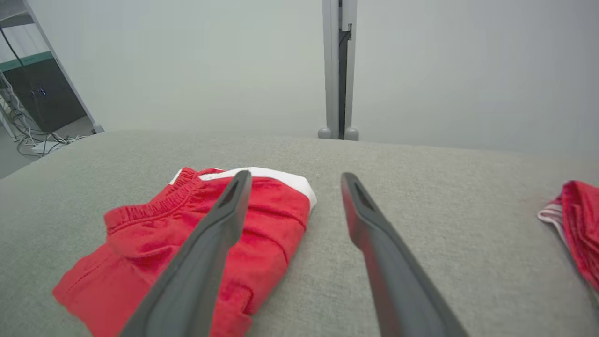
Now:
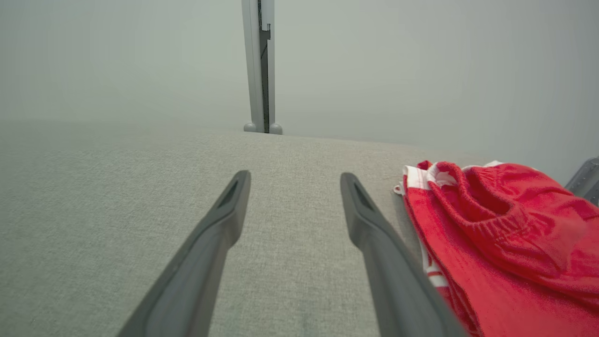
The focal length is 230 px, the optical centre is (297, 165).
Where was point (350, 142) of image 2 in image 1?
[458, 152]
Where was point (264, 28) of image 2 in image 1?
[344, 28]
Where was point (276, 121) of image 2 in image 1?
[352, 125]
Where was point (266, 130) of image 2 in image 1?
[341, 135]
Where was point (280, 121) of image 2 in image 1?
[357, 125]
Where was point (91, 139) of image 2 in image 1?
[192, 149]
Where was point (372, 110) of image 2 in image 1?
[467, 110]
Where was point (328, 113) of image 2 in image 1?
[412, 115]
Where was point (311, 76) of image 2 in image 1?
[394, 75]
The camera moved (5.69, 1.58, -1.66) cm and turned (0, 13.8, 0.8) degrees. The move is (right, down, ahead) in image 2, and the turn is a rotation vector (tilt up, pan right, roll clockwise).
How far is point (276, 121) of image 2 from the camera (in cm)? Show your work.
Match in image 1: (352, 125)
Lens distortion: small
Without the rotation = (352, 125) rotated by (0, -13.8, -0.8) degrees = (295, 126)
Shift in x = 295 - 276 = 19 px
Pixels from centre = 295 - 297 = -2 px
Depth = (focal length * move right - pixels from centre * move ahead) / shift = (230 * 5.69 - (-2) * (-1.66)) / 19 = (1308.7 - 3.32) / 19 = 1305.38 / 19 = 68.7 cm
